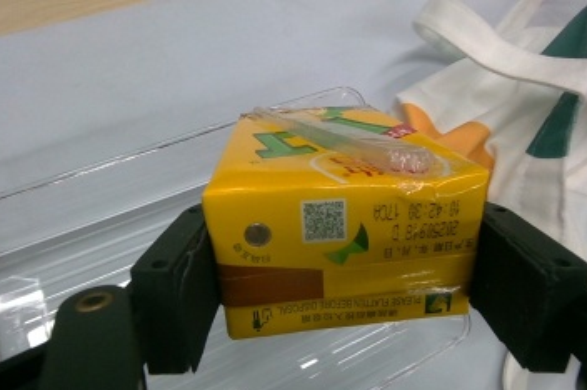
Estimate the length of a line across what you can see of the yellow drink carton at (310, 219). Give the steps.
True size ≈ 6.2 cm
Edge pixels: (209, 230), (484, 202)
Size in the image = √((484 − 209)² + (230 − 202)²) = 276 px
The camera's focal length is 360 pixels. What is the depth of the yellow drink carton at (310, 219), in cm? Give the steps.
Depth = focal length × true size ÷ size in the image = 360 × 6.2 ÷ 276 = 8.1 cm
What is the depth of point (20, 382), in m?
0.063
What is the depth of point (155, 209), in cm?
25.7
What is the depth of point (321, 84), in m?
0.304
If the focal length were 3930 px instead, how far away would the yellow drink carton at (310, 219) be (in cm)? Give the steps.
Depth = focal length × true size ÷ size in the image = 3930 × 6.2 ÷ 276 = 88.3 cm
